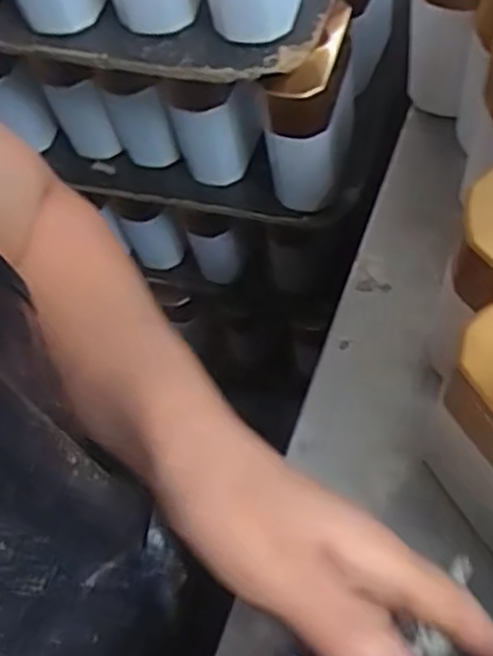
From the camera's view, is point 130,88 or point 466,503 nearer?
point 466,503

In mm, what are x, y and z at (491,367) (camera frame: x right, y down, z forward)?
(92, 14, 262)

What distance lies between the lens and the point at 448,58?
0.443 metres

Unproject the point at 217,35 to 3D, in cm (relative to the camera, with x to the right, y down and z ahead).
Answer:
(-1.8, -19.7, 47.6)

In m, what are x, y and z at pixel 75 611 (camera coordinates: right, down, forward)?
(-0.057, 0.096, 0.257)

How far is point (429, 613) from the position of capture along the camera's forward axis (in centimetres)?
25.6

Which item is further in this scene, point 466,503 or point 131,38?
point 131,38

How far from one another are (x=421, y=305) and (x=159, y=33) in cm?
25.9

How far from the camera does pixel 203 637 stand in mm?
395

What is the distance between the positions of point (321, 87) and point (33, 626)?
0.390 m

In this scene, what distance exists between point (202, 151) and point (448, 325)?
0.984ft

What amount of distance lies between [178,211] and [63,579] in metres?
0.499

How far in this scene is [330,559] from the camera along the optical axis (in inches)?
9.45

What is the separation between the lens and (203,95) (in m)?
0.558

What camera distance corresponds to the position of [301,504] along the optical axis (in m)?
0.248

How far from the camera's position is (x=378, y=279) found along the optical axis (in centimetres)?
43.7

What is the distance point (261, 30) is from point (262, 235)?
0.262m

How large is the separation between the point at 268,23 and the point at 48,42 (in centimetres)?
15.2

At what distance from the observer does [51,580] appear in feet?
0.819

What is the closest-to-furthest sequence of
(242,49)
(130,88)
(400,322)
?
1. (400,322)
2. (242,49)
3. (130,88)

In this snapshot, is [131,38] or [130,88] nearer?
[131,38]

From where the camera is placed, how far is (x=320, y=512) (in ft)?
0.815

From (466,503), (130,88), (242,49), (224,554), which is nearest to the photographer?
(224,554)
